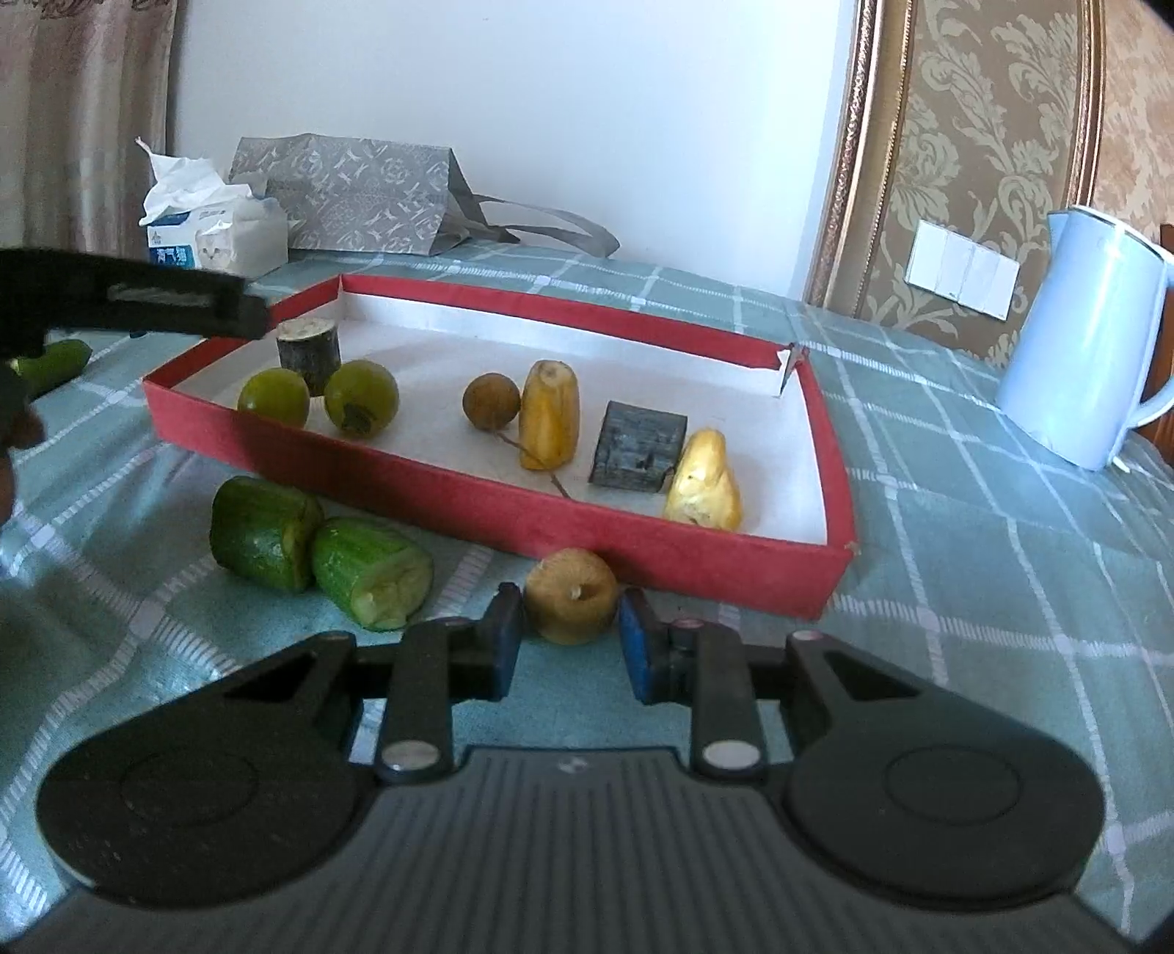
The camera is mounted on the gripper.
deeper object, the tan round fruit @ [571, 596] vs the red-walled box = the red-walled box
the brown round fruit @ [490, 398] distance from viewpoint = 25.2 centimeters
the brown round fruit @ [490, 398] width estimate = 2.8 centimeters
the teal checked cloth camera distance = 20.2 centimeters
